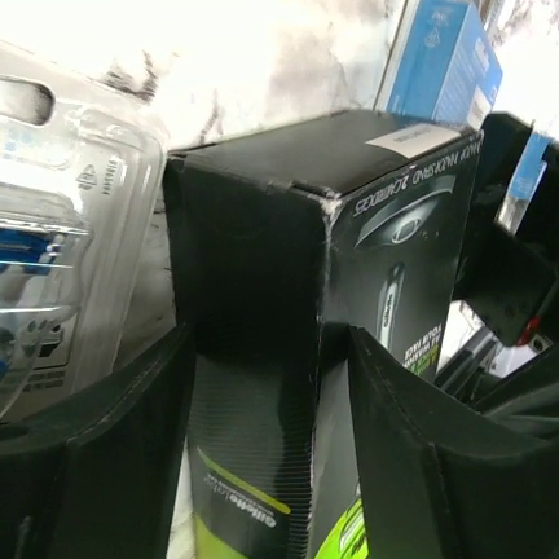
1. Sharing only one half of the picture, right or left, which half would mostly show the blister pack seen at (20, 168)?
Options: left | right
left
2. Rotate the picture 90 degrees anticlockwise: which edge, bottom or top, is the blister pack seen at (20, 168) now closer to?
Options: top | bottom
bottom
